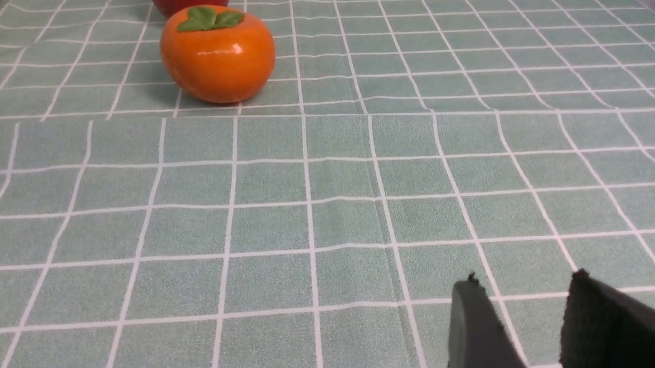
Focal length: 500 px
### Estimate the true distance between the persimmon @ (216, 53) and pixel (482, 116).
19.9cm

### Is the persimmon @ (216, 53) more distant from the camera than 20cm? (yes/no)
yes

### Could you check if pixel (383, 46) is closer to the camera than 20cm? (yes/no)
no

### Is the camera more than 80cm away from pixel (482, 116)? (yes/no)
no

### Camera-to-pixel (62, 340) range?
23.7cm

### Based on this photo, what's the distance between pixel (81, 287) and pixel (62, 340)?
3.1cm

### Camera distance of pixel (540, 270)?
26.7cm

